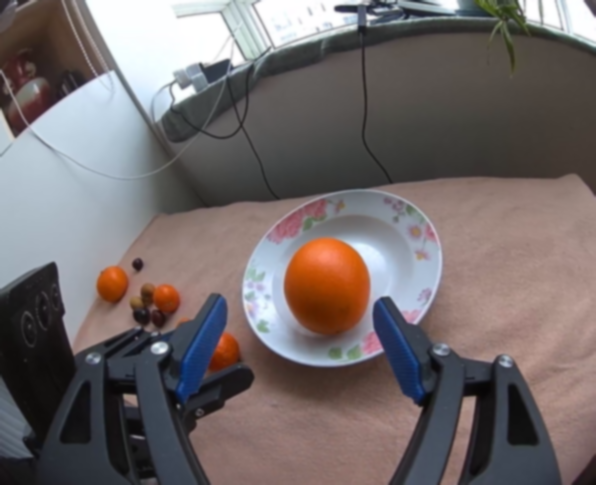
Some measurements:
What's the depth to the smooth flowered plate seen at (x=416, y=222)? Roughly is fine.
20cm.
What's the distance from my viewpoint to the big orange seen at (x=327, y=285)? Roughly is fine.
Roughly 16cm.
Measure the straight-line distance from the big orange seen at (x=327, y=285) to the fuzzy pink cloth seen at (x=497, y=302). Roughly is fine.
It comes to 14cm.
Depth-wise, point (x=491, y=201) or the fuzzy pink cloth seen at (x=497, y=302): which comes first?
It looks like the fuzzy pink cloth seen at (x=497, y=302) is nearer.
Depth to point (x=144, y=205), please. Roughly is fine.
Roughly 51cm.
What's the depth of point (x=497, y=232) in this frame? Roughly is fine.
Roughly 18cm from the viewpoint.
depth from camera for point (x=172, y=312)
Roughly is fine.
Maybe 29cm.
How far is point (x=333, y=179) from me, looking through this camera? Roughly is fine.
47cm from the camera.
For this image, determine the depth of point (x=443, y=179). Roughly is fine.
26cm.
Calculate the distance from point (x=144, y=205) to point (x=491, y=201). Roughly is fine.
roughly 66cm
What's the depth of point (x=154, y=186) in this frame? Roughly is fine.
I'd estimate 53cm.
